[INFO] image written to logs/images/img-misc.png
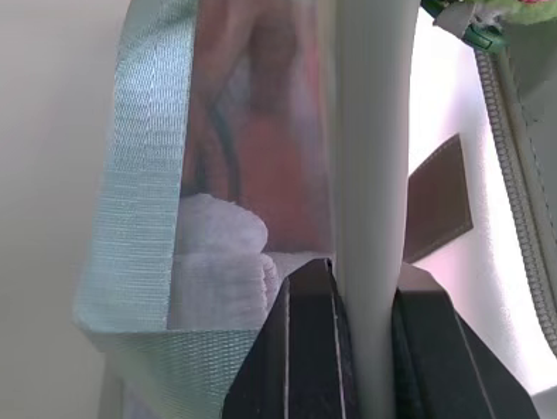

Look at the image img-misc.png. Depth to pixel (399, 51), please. It's roughly 7.8 cm from the lens.
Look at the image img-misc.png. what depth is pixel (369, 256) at Pixel (369, 256) sits about 7.2 cm away.
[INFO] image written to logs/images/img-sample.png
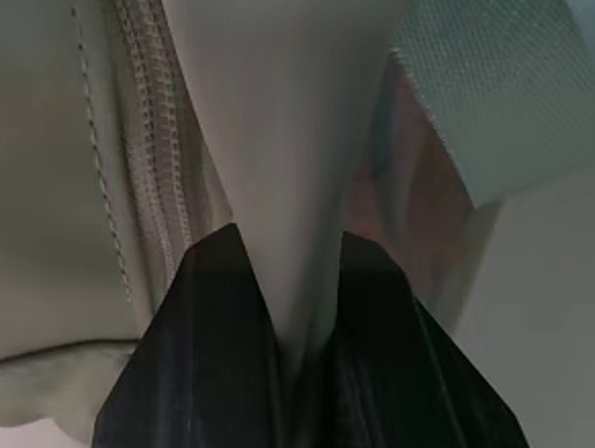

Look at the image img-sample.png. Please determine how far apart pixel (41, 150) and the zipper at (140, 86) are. Looks like 1.8 cm.
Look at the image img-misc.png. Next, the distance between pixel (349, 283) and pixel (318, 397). roughly 1.7 cm
